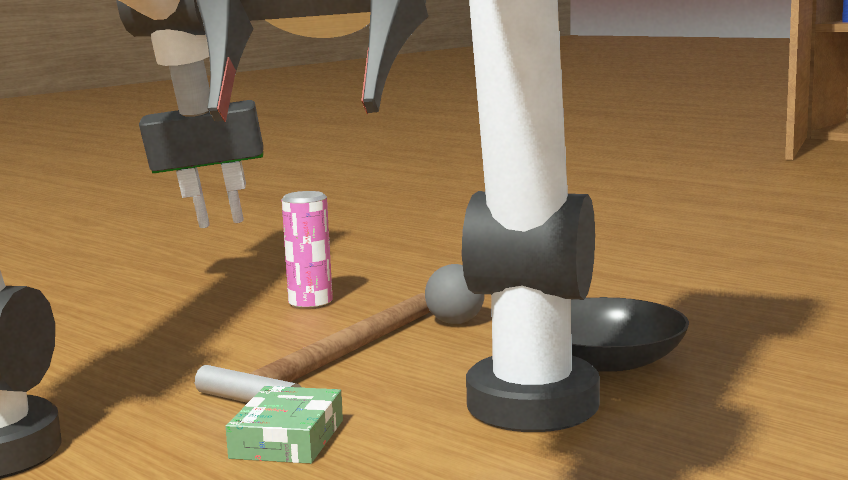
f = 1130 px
1. The can at <307, 249> or the hammer at <308, 355>: which one is farther away from the camera?
The can is more distant.
2. how far is the hammer at <308, 355> from the can at <307, 249> in real life
My estimate is 0.8 ft.
3. Compared with the bowl at <623, 330>, is the point at <205, 61> farther from the camera? True or false?
True.
4. Is the ball at <451, 296> in excess of 8 ft from the lens? True or false?
False.
5. What is the depth value of the point at <359, 43>?
17.0 ft, roughly.
